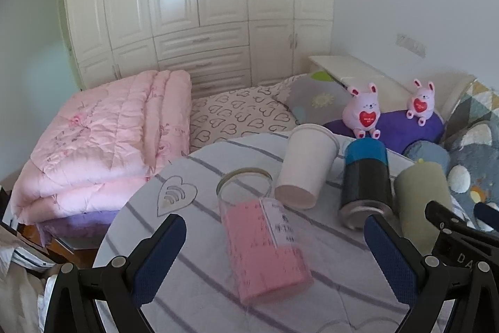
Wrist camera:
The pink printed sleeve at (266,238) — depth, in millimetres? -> 168
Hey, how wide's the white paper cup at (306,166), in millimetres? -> 56
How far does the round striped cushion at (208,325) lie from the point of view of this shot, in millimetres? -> 152
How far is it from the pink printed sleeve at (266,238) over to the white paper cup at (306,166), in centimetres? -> 10.5
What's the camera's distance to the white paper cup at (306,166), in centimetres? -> 24.7
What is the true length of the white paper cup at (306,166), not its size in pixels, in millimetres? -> 109
